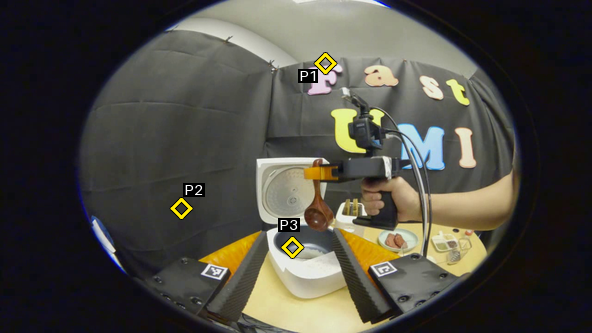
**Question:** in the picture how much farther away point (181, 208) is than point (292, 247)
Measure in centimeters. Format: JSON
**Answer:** {"estimate_cm": 9.8}

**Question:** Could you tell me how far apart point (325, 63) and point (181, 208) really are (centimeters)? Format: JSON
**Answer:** {"estimate_cm": 158.4}

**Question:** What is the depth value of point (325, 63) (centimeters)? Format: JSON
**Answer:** {"estimate_cm": 94.3}

